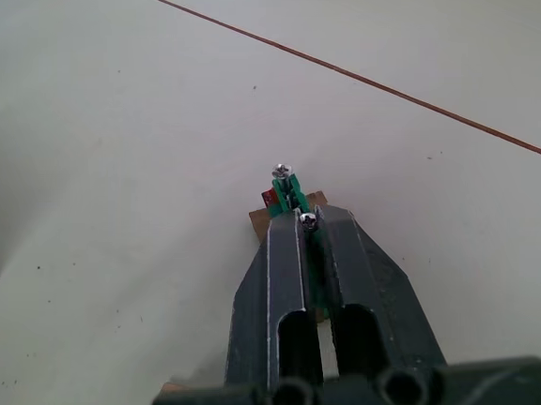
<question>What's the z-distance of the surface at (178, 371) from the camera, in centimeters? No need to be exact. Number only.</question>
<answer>12</answer>
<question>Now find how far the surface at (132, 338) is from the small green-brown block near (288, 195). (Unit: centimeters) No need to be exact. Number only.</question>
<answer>7</answer>
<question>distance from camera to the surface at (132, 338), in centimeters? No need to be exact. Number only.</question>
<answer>12</answer>
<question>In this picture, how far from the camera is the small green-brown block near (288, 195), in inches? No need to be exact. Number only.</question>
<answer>4</answer>
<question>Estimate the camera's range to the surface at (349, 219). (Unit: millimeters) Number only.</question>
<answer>83</answer>
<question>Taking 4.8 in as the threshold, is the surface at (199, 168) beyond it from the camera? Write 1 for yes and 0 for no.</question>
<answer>1</answer>
